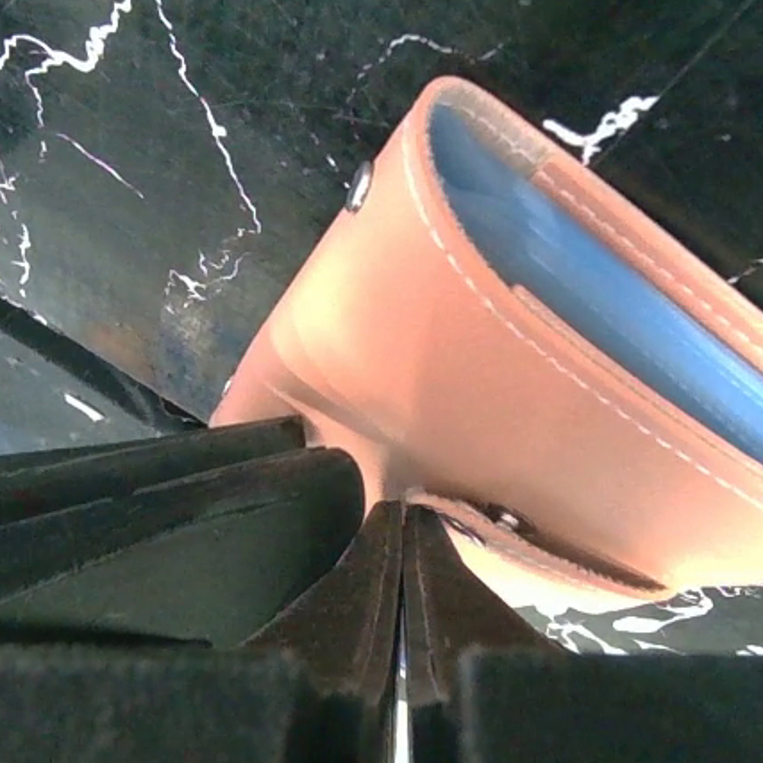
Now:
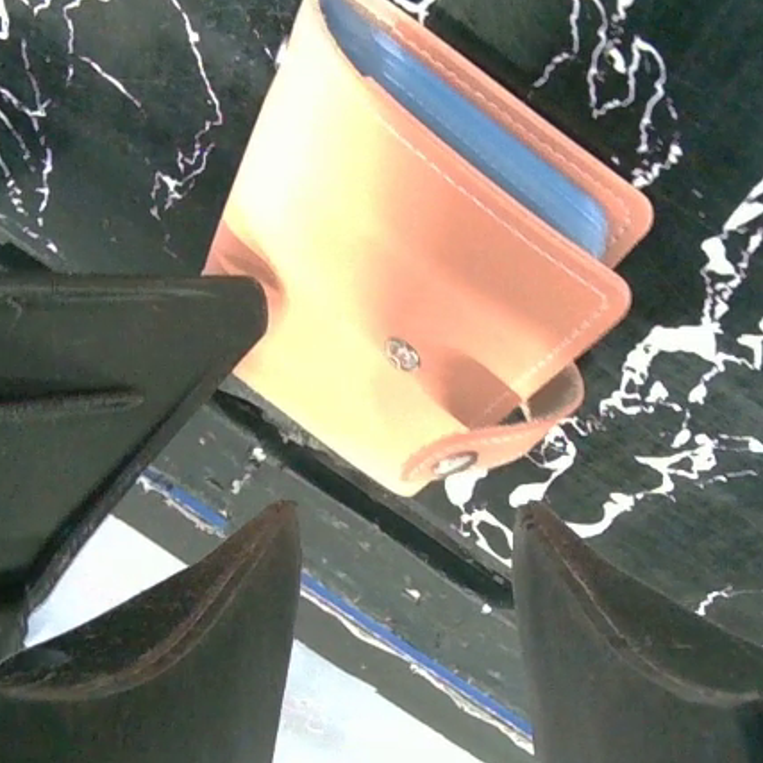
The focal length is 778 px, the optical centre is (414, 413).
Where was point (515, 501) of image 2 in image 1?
[621, 628]
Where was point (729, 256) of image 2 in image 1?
out of view
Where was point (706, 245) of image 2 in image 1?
out of view
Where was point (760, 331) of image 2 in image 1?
out of view
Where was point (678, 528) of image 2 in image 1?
out of view
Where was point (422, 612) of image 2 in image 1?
hidden
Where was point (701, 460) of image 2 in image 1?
out of view
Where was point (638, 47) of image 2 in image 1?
out of view
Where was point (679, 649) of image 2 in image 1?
on the gripper
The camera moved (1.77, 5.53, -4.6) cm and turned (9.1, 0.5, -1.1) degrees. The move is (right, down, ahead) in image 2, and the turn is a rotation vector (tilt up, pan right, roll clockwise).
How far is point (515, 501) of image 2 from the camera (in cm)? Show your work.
Match in image 1: (621, 628)
Lens distortion: small
Corrected for the turn = (621, 628) rotated by (-9.1, -0.5, 1.1) degrees = (620, 772)
Shift in y = 772 - 501 = 271 px
Pixels from centre = 772 - 413 = 359 px
Depth = (focal length * move down - pixels from centre * move ahead) / shift = (778 * 5.53 - 359 * (-4.6)) / 271 = (4302.34 - (-1651.4)) / 271 = 5953.74 / 271 = 22.0 cm
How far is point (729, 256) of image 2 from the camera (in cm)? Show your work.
Match in image 1: out of view, so can't triangulate
Depth: about 14.2 cm
